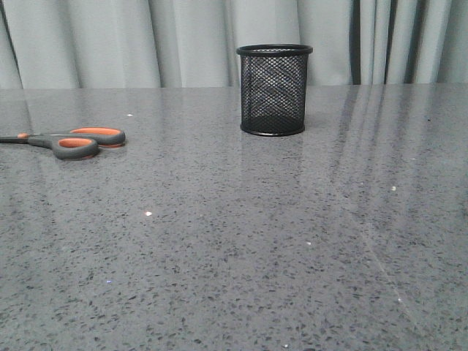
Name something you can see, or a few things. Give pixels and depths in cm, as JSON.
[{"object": "grey curtain", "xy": [91, 43], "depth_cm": 71.5}]
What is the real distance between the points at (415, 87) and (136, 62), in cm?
55.6
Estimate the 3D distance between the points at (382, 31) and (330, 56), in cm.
10.4
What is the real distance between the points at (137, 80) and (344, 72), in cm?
41.3
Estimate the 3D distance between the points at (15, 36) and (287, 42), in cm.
50.6
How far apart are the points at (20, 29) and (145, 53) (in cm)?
22.6
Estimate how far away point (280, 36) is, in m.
0.661
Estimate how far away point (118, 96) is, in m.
0.748
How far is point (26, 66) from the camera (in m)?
0.682
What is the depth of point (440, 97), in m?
0.785
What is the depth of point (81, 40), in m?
0.713
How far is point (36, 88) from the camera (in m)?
0.697
